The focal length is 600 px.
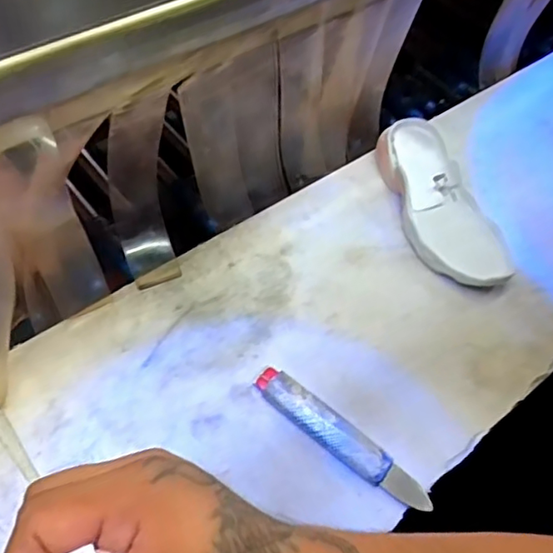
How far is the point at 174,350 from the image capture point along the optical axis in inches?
20.18

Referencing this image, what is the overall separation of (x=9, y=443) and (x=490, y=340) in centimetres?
41.0

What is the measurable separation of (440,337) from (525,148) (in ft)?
0.861

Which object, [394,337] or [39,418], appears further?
[394,337]

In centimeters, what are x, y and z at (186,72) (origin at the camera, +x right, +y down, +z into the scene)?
(-6.4, -14.5, 42.9)

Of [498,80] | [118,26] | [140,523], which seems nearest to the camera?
[140,523]

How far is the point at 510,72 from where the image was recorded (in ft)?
2.522

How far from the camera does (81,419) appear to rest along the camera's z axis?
0.470 metres

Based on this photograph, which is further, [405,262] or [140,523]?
[405,262]

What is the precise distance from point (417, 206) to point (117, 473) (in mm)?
442

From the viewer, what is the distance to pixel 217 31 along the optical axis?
0.424m

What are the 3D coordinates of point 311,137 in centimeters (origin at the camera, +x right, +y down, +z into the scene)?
(3.5, -14.1, 60.7)

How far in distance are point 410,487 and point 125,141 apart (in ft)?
1.136

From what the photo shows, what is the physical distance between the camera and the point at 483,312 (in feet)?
1.804

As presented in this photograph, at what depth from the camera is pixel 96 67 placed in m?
0.377

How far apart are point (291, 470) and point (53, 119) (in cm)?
30.3

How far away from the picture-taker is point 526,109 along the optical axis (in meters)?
0.725

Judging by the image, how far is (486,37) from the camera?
0.710 metres

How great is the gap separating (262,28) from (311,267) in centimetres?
22.0

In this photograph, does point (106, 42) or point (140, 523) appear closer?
point (140, 523)

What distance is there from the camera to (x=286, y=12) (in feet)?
1.487

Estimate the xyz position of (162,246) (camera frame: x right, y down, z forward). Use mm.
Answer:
(-106, -28, 563)

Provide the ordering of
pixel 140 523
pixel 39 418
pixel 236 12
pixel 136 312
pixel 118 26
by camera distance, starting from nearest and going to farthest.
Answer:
pixel 140 523
pixel 118 26
pixel 236 12
pixel 39 418
pixel 136 312
